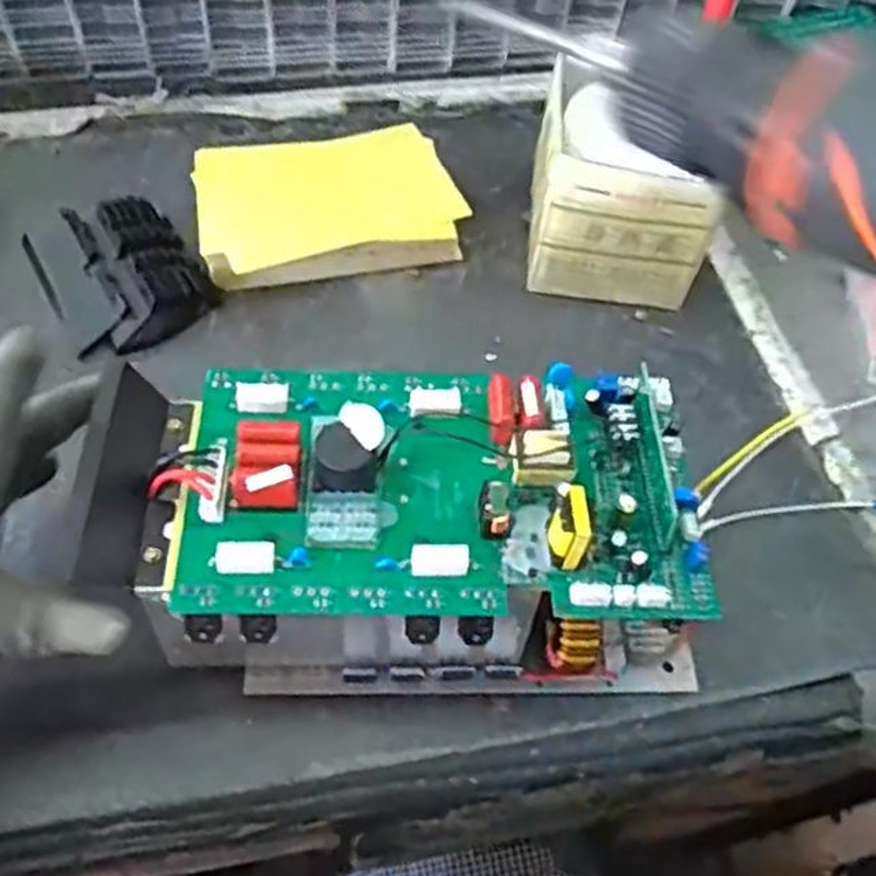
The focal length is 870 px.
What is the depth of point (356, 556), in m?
0.353
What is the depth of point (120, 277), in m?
0.542
